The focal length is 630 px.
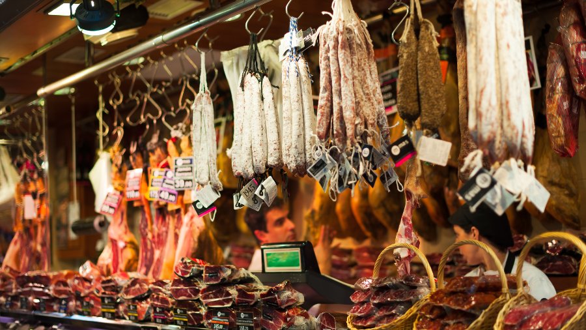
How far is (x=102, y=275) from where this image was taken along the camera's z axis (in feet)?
19.4

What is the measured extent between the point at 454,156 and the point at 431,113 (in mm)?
2373

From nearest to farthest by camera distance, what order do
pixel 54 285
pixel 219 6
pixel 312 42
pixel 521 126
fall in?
pixel 521 126, pixel 312 42, pixel 219 6, pixel 54 285

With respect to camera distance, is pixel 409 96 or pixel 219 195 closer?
pixel 409 96

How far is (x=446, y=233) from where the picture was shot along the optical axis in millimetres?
5680

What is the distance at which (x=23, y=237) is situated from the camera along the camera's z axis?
711cm

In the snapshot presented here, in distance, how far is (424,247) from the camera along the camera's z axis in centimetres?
576

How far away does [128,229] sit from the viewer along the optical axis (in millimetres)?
6203

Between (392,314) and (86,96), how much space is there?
6196 millimetres

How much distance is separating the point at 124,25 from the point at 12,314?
2930 mm

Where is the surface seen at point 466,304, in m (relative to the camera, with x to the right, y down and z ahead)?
(0.73, 0.59, 2.67)

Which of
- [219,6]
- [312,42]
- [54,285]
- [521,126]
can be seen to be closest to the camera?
[521,126]

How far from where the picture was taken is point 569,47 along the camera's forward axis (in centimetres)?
331

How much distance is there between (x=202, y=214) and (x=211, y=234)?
1534 millimetres

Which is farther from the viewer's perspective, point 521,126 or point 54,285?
point 54,285

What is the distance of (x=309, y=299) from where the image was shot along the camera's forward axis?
4203mm

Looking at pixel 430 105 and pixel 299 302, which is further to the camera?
pixel 299 302

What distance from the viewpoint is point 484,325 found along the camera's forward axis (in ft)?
8.55

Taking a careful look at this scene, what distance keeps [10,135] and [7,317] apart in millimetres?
2311

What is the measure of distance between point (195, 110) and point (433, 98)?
73.8 inches

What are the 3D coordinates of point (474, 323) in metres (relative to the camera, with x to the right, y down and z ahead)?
(0.73, 0.64, 2.55)

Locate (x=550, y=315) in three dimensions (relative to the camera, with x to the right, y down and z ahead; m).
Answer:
(0.97, 0.57, 2.39)

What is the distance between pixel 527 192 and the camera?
2387mm
